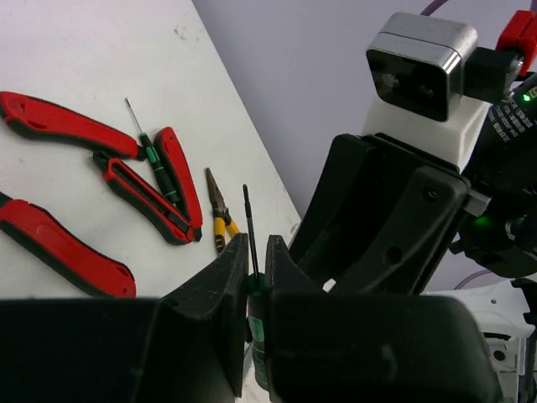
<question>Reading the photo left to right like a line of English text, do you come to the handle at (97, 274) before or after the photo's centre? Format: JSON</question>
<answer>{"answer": "before"}</answer>
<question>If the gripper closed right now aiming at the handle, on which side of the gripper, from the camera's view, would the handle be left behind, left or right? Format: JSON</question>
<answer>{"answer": "left"}</answer>
